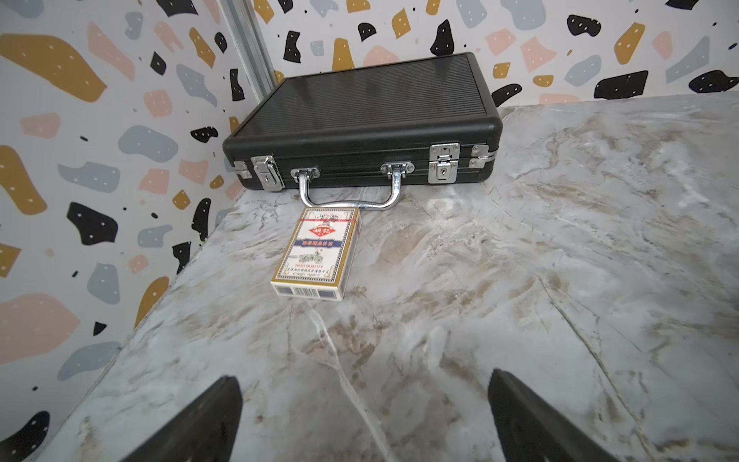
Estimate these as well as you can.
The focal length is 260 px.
end effector move to the black briefcase (L/R, U/D, F/B): 0.5 cm to the left, 7.0 cm up and 24.3 cm forward
end effector tip to the card pack distance: 14.1 cm
